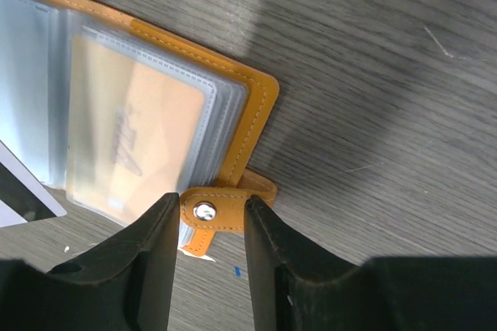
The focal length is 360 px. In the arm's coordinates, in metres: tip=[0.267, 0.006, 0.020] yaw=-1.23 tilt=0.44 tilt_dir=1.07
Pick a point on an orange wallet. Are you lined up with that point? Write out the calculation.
Orange wallet: pixel (214, 202)
Spot straight below the gripper: (209, 201)
Offset right in the image ≈ 0.003 m
Offset up in the image ≈ 0.001 m
Image right, in the arm's axes = (cos(yaw), sin(yaw)) = (cos(-1.23), sin(-1.23)) = (0.334, -0.942)
Image up, in the arm's axes = (-sin(yaw), cos(yaw)) = (0.942, 0.334)
Move = offset right × image right + offset up × image up = 0.003 × (0.334, -0.942) + 0.001 × (0.942, 0.334) = (0.002, -0.002) m
New position = tip + move = (0.267, 0.006) + (0.002, -0.002) = (0.269, 0.004) m
Distance to move = √(0.002² + (-0.002)²) = 0.003 m
Lined up (within 0.02 m)? 0.003 < 0.02, so yes
